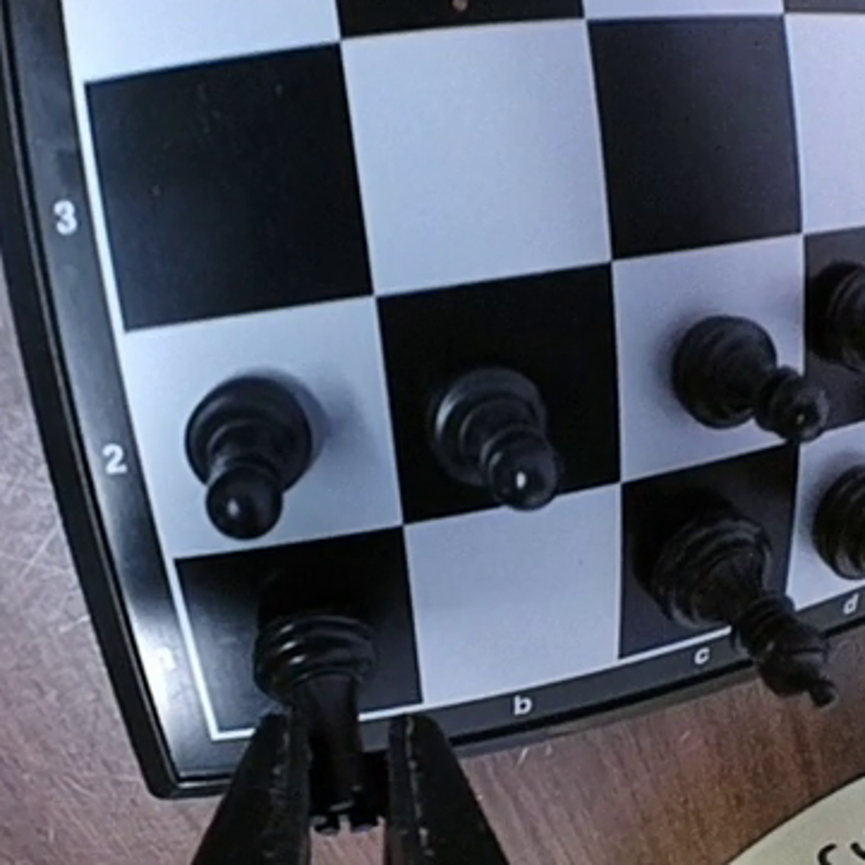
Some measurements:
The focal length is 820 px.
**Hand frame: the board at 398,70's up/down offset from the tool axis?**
up: 7.7 cm

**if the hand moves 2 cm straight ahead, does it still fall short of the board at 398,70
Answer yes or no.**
yes

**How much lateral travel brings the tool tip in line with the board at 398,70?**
right: 0.6 cm

